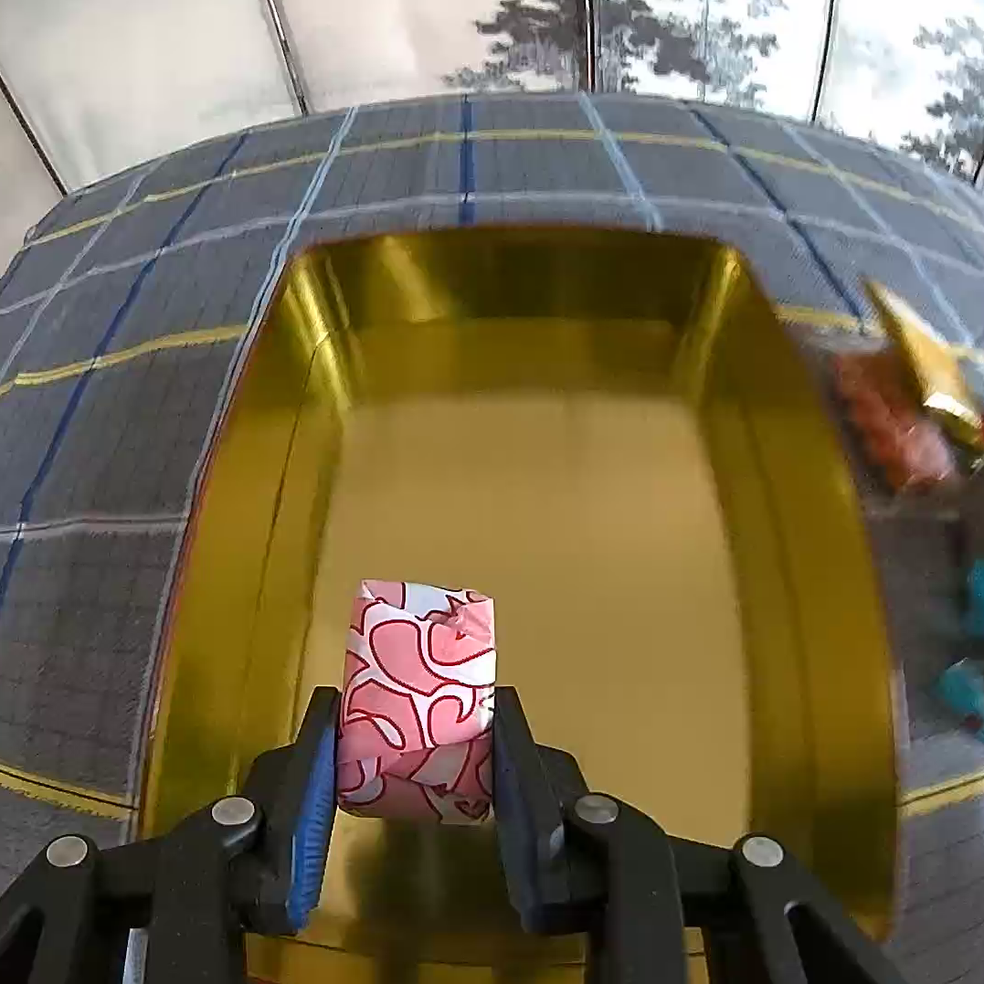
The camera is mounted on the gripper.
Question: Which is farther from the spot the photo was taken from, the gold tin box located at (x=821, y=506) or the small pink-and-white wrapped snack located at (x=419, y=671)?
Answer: The gold tin box

